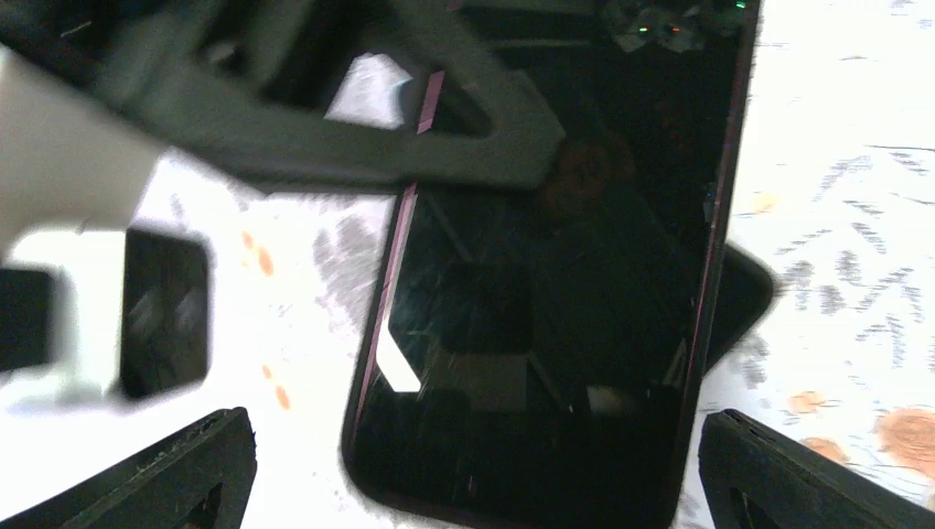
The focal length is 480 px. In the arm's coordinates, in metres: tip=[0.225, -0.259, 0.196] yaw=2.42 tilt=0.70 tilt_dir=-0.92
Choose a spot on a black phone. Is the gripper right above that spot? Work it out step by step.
Black phone: pixel (540, 342)
Going straight down, the gripper lands at: (514, 407)
Gap right in the image: about 0.000 m
Gap up in the image: about 0.012 m
Image right, in the arm's axes = (cos(yaw), sin(yaw)) = (cos(2.42), sin(2.42)) = (-0.751, 0.661)
Image up, in the arm's axes = (-sin(yaw), cos(yaw)) = (-0.661, -0.751)
Move = gap right * image right + gap up * image up = 0.000 * (-0.751, 0.661) + 0.012 * (-0.661, -0.751) = (-0.008, -0.009) m
New position = tip + move = (0.225, -0.259) + (-0.008, -0.009) = (0.217, -0.268) m
Distance to move = sqrt((-0.008)^2 + (-0.009)^2) = 0.012 m
Lined up (within 0.02 m)? 0.012 < 0.02, so yes
